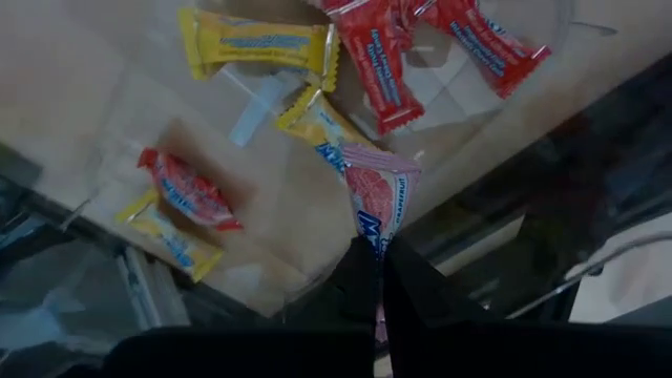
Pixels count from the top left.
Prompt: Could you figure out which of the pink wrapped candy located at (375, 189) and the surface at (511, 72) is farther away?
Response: The surface at (511, 72)

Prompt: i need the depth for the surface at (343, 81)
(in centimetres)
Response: 14.5cm

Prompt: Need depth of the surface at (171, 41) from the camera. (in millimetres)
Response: 140mm

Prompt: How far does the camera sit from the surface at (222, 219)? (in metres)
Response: 0.178m

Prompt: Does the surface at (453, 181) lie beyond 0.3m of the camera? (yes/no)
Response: No

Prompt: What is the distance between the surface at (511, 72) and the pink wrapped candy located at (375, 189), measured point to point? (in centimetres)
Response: 8.2cm

